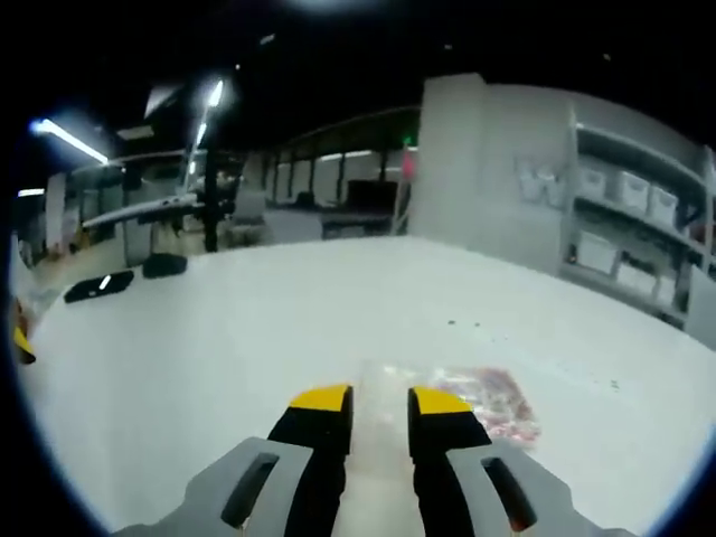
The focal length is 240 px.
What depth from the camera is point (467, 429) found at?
67mm

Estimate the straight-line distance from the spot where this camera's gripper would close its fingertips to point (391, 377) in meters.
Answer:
0.056

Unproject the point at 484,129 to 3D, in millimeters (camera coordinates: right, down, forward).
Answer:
(1190, -1600, 1965)

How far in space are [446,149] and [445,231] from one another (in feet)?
2.877

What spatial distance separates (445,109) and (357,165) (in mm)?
1826

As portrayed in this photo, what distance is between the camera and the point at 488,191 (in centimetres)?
211.7

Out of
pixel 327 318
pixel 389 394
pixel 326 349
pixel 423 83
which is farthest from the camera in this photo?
pixel 423 83

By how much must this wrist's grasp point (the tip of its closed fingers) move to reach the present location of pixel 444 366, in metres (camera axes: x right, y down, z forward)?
(0.052, 0.024, 0.068)

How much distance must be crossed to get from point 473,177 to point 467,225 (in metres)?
0.498

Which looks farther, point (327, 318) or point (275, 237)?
point (275, 237)

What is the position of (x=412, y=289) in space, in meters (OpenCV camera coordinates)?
(0.062, 0.018, 0.382)

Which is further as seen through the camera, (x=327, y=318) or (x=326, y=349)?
(x=327, y=318)

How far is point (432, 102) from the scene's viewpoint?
6.752 feet

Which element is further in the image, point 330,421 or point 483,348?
point 483,348

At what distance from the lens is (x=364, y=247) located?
26.51 inches

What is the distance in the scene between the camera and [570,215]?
48.64 inches

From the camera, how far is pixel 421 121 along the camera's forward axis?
220.1 cm

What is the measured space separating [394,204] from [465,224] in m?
0.870

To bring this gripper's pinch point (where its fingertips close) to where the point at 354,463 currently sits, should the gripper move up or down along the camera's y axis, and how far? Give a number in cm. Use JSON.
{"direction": "down", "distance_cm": 4.7}

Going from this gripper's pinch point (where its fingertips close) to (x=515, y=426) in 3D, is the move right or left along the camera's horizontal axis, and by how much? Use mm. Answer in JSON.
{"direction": "right", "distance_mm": 76}

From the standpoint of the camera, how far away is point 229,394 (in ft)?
0.426

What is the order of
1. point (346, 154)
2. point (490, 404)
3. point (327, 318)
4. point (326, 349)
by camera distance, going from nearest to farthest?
1. point (490, 404)
2. point (326, 349)
3. point (327, 318)
4. point (346, 154)

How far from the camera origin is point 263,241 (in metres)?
2.543

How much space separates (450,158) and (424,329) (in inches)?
93.40

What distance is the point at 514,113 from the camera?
1.715 metres

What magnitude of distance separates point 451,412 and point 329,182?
4.262m

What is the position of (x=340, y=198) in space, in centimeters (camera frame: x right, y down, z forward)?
(-56.1, -134.2, 380.5)
